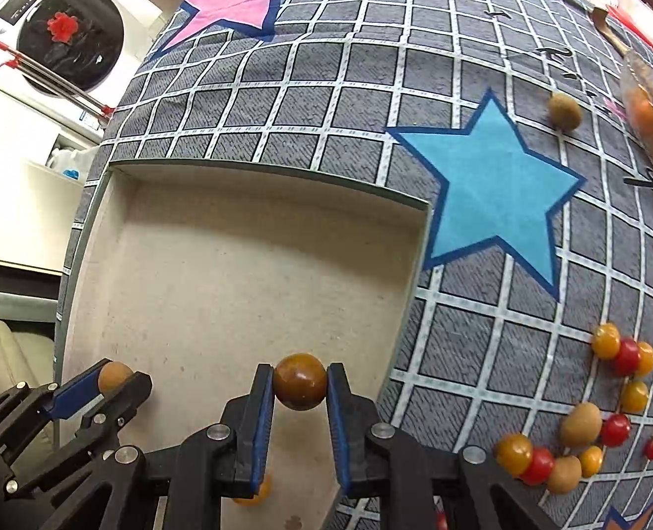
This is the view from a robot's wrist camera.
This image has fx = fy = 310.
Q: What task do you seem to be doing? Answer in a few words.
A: Moving small round items using a box
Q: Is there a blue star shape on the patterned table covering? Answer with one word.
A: Yes
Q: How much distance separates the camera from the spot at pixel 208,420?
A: About 15.0 centimetres.
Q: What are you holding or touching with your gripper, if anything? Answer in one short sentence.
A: A small, shiny brown round item is held between the gripper's fingertips.
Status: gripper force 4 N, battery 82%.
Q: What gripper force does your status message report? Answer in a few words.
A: 4 N
